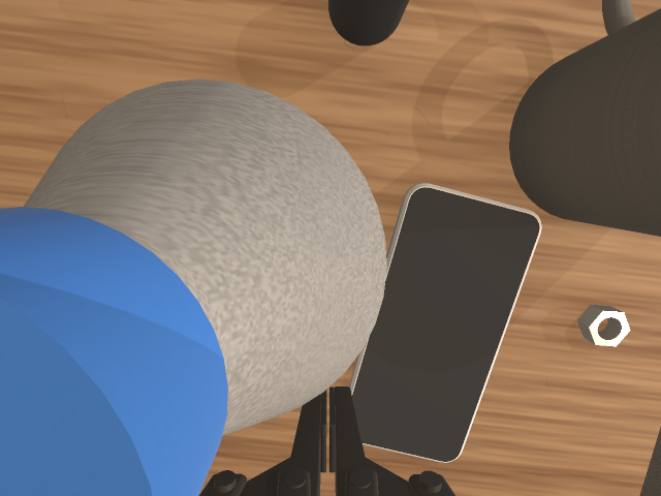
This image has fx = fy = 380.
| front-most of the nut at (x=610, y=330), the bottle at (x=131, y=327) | The bottle |
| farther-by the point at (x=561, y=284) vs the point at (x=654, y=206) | 8.8 centimeters |
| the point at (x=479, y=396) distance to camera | 21.1 centimeters |
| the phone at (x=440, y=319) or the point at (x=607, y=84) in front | The point at (x=607, y=84) |
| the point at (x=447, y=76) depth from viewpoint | 18.9 centimeters |
